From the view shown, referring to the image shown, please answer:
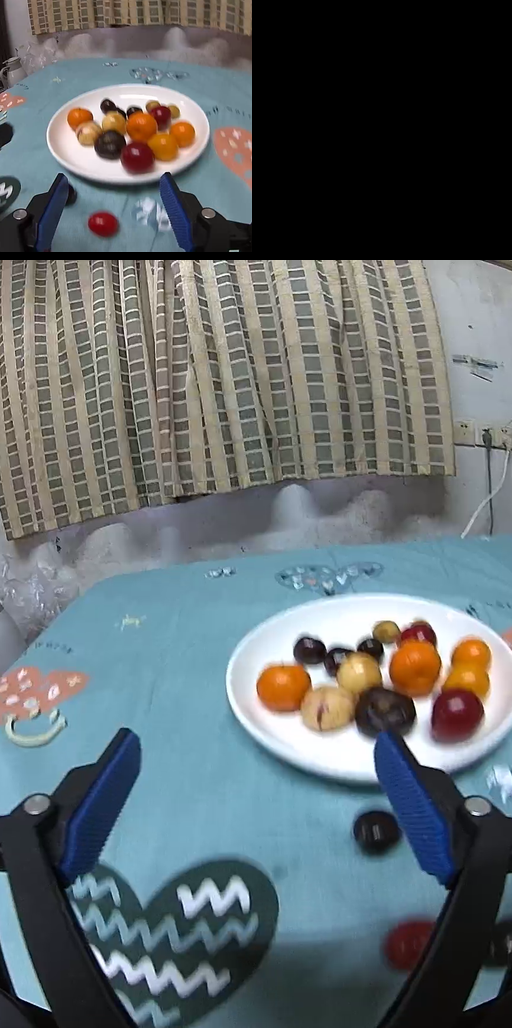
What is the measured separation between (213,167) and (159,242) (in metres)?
0.127

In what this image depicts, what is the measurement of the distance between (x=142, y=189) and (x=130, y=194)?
0.017 m

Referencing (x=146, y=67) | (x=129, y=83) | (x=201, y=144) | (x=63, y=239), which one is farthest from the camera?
(x=146, y=67)

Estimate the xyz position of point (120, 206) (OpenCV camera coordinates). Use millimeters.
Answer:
(-5, 92, 203)

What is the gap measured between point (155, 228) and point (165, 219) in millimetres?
14

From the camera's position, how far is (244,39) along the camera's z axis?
2.651 feet

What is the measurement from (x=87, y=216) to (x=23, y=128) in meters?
0.241

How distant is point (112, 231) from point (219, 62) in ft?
3.451

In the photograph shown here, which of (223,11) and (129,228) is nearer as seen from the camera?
(129,228)

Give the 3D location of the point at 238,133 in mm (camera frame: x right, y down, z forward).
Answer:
(190, 13, 279)

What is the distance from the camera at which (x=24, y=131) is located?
33.1 cm

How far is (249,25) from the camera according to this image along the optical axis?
26.60 inches

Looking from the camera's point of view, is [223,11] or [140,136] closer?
[140,136]

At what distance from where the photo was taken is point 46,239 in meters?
0.067

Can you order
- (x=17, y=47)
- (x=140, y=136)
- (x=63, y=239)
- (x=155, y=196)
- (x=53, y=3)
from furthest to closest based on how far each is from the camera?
(x=17, y=47)
(x=53, y=3)
(x=140, y=136)
(x=155, y=196)
(x=63, y=239)

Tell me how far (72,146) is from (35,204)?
212 millimetres

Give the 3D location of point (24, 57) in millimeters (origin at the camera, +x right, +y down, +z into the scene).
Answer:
(-617, -424, 992)

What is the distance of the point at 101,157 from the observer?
0.259 m

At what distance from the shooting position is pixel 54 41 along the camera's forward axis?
1211 mm

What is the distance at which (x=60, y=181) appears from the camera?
0.335 feet

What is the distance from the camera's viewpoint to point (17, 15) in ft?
3.816

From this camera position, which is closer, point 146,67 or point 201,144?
point 201,144

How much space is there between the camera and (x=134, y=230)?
0.177 m
